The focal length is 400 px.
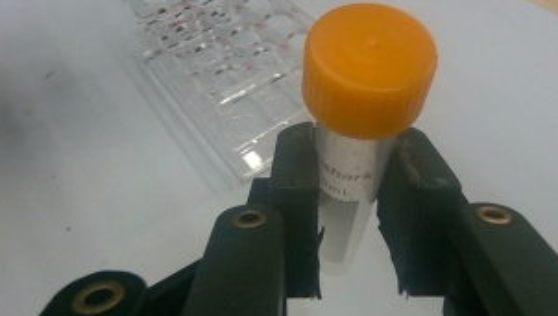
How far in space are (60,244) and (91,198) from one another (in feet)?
0.104

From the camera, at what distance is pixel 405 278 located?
0.080 m

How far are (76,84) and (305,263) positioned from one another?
30.4 centimetres

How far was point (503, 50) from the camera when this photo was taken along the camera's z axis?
0.302 m

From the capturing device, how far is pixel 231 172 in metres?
0.261

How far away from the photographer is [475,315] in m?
0.066

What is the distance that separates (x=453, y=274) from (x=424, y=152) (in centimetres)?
2.6

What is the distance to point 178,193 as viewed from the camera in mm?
256

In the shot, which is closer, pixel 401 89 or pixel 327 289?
pixel 401 89

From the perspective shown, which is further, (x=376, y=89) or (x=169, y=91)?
(x=169, y=91)

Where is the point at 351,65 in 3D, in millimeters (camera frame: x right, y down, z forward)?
(12, -15, 66)

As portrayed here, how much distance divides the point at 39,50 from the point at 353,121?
1.194ft

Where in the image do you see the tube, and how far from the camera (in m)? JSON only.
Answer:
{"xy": [370, 78], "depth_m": 0.064}

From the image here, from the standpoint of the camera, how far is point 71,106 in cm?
31.1

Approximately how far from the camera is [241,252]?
0.215 feet

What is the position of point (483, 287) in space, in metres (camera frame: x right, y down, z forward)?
(0.032, 0.021, 0.060)

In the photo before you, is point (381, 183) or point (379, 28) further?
point (381, 183)

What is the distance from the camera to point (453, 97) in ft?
0.916
